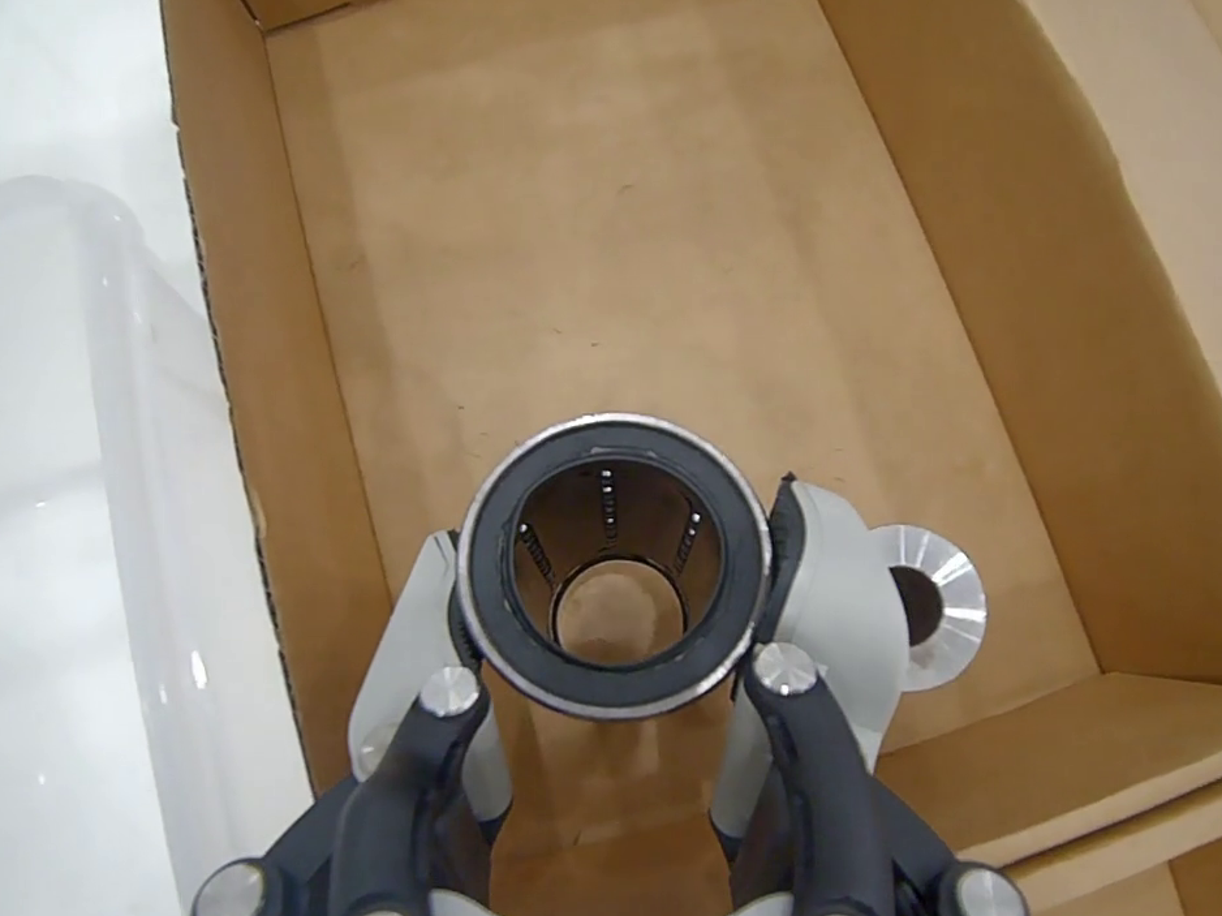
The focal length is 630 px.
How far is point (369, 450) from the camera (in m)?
0.192
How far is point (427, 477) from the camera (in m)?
0.191
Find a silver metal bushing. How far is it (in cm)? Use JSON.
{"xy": [939, 609], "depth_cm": 13.7}
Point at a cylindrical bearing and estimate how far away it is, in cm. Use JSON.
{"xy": [494, 620], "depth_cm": 10.3}
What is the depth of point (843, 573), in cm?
10.1
